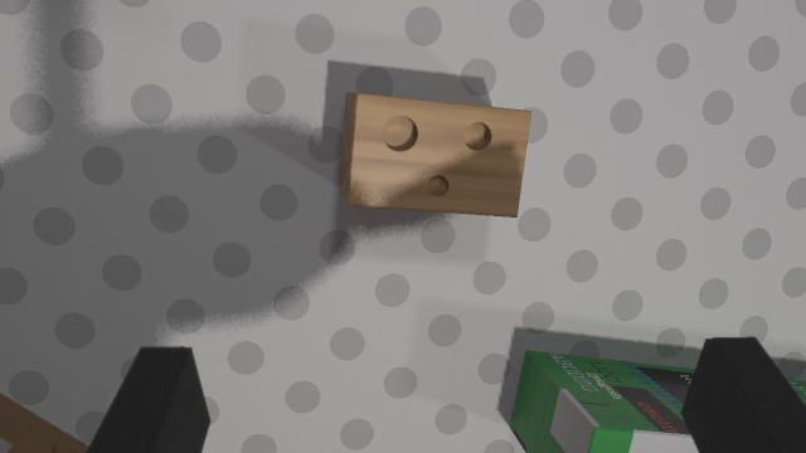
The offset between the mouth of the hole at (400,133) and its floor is 0.7 centimetres.
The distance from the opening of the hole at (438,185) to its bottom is 0.3 centimetres.
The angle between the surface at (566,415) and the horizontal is 90 deg.
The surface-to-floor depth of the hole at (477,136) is 0.7 centimetres.
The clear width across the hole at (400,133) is 1.3 centimetres.
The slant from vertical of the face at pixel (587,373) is 0 deg.
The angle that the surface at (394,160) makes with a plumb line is 90 deg.
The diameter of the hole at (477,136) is 1.1 centimetres.
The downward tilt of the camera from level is 75 deg.
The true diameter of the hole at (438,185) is 0.8 centimetres.
